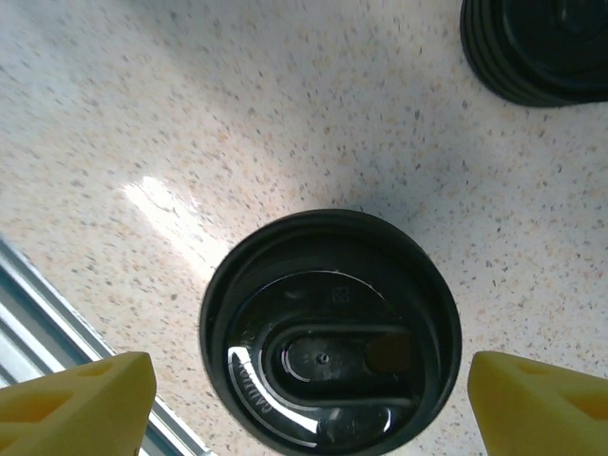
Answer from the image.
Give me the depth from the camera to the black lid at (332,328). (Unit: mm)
about 113 mm

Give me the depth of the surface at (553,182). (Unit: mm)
about 207 mm

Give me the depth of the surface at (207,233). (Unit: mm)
about 239 mm

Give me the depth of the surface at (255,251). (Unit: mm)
about 122 mm

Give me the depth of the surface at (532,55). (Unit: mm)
about 153 mm

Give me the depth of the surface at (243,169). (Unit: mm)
about 229 mm

